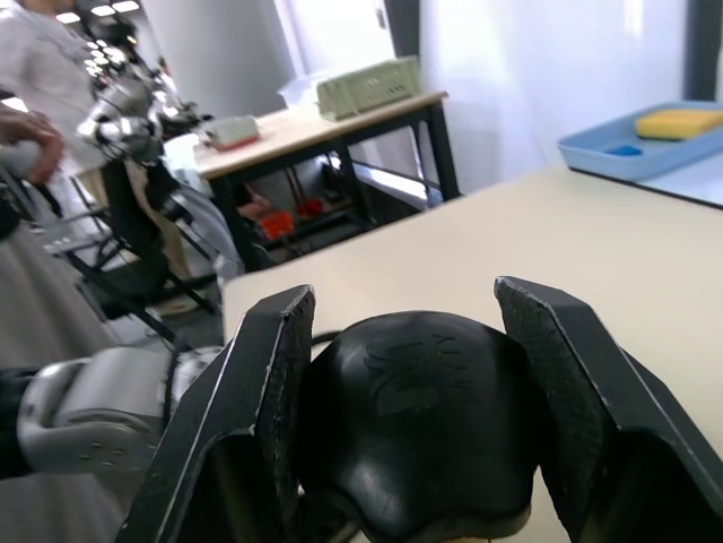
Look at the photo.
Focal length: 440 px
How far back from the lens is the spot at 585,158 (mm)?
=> 623
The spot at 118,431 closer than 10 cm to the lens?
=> No
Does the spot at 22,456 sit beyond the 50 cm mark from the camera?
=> No
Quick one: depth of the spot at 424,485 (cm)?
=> 6.3
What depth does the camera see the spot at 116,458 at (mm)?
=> 246
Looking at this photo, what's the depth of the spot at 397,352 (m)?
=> 0.078
